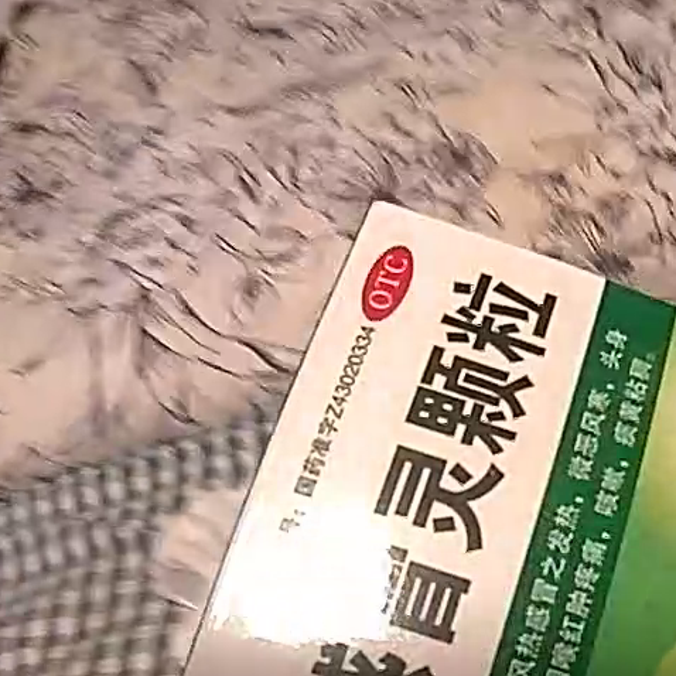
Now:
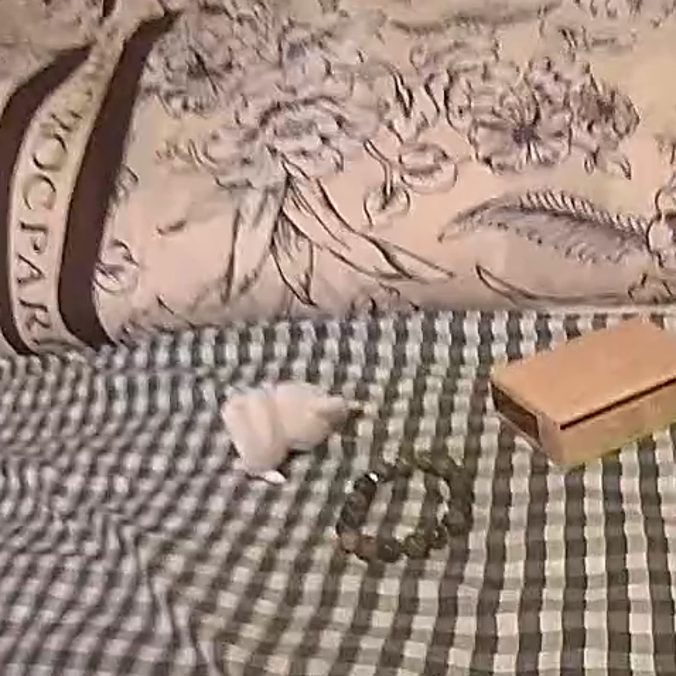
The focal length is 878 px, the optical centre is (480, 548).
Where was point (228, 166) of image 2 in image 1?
[75, 290]
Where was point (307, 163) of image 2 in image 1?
[159, 271]
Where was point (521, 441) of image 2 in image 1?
hidden
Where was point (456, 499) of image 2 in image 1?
hidden
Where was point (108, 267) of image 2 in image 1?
out of view
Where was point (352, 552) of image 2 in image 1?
out of view
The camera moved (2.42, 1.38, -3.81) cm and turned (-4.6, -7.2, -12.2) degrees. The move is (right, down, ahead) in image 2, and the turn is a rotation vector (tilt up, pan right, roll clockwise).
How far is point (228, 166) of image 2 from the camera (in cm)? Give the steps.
Same point in image 1: (75, 290)
Lens distortion: too large to triangulate
Estimated depth ≈ 56.6 cm
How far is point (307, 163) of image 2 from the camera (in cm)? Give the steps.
Same point in image 1: (159, 271)
Lens distortion: too large to triangulate
Estimated depth ≈ 55.5 cm
